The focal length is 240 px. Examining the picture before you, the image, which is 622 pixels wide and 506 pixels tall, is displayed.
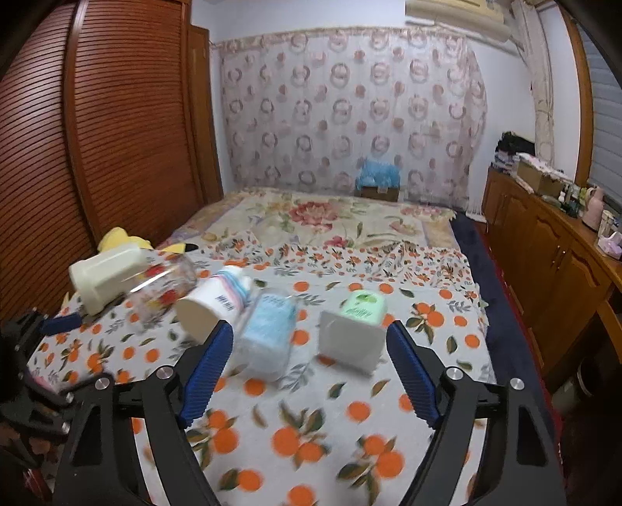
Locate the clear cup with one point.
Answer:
[268,331]

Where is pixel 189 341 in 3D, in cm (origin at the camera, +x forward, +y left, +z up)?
(25.2, 14.5, -9.5)

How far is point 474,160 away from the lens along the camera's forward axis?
155.5 cm

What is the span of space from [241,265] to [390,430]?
1.039 ft

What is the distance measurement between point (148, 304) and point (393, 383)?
30.0 cm

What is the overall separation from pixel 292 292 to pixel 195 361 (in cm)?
24.7

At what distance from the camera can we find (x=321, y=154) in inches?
76.53

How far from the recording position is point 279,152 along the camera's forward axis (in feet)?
6.621

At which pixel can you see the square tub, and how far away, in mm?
[354, 335], 205 mm

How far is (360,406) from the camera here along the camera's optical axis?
18.6cm

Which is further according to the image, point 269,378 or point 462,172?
point 462,172

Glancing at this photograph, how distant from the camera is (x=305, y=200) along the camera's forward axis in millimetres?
1363

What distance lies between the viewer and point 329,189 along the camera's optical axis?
210.5 centimetres

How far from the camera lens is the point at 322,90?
161.1 centimetres

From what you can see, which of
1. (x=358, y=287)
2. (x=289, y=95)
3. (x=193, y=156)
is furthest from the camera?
(x=289, y=95)

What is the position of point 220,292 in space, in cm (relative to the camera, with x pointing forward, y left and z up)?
(24.1, 9.4, -3.1)

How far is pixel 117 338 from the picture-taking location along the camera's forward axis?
9.58 inches

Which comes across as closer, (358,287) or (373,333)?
(373,333)

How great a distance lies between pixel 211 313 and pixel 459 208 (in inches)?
85.52
